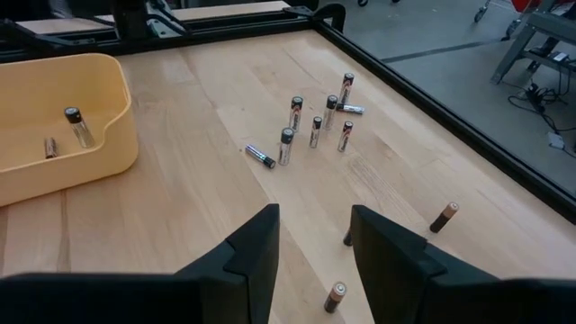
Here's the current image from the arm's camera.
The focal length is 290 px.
**The distance from the gripper fingertips to the silver battery located at x=286, y=138 is what, in centimetres? Digits only.**
22.0

**Relative to my fingertips, how far to the side is the yellow tray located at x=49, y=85, in centimetres? Digits only. Positive means right.**
-29.1

**The yellow tray: how far in front of the fingers, along the direction the hand points, in centimetres? Digits only.**
25.0

**Relative to the claw's center line in the wrist camera, how far up or down is the yellow tray, in centimetres? Digits only. Count up as positive.**
+2.2

